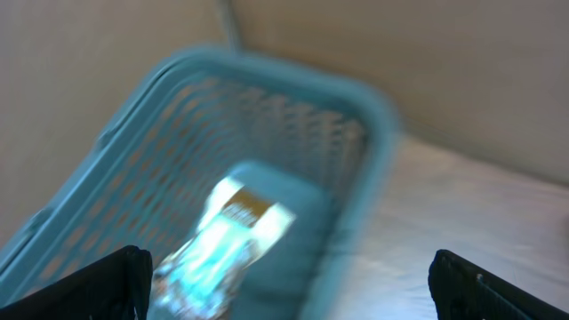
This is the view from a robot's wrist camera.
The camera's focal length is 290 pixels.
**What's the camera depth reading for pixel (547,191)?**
0.508 meters

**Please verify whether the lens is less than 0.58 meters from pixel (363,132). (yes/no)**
yes

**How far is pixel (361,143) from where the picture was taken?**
0.321 meters

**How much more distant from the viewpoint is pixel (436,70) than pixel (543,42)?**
0.108 meters

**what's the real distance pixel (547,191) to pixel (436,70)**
0.306 meters

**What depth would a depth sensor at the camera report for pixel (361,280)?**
0.481 meters

